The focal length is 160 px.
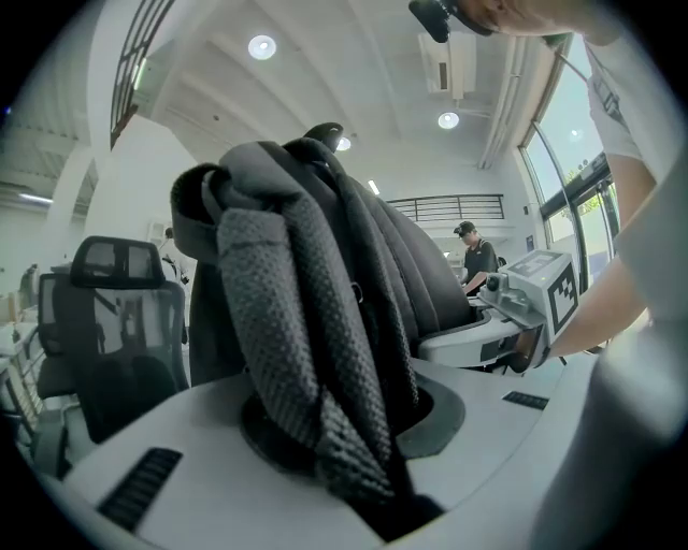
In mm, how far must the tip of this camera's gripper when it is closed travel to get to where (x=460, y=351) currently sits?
90

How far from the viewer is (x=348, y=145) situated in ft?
11.064

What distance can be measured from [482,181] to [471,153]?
0.822m

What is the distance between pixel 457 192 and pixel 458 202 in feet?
1.502

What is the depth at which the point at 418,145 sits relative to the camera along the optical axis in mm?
3446

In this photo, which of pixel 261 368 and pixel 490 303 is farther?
pixel 490 303

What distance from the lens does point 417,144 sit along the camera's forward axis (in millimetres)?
3431

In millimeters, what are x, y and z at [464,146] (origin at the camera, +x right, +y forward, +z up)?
(3163, 3011, 3344)

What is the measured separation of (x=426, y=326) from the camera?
0.132 meters

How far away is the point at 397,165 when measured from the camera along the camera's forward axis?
13.040ft

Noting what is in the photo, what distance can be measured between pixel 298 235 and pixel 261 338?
1.59 inches

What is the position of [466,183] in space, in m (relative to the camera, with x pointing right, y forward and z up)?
(3.393, 3.557, 2.532)

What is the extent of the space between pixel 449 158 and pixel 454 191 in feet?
3.093

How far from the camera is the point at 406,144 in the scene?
3516mm

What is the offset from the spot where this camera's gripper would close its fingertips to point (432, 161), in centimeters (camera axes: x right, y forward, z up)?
(241.8, 350.6, 313.9)

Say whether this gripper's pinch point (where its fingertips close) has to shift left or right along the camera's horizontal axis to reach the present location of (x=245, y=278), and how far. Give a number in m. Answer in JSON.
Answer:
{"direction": "left", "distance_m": 0.040}

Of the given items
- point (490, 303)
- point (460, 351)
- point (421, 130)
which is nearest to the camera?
point (460, 351)

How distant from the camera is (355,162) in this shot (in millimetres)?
4219

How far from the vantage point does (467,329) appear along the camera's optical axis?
0.125 m

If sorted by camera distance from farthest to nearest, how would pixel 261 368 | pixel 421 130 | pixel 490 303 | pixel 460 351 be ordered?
pixel 421 130 → pixel 490 303 → pixel 460 351 → pixel 261 368

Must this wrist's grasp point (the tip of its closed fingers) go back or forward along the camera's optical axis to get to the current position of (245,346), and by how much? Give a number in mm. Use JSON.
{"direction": "back", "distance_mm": 63}

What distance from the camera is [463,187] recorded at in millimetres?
3636

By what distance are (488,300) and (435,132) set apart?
5089mm

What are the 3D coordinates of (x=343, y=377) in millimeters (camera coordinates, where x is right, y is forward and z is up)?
(0, 55, -39)

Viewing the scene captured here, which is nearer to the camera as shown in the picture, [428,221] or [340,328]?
[340,328]

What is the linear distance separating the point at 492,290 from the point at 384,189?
203.49 inches

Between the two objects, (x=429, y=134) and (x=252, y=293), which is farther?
(x=429, y=134)
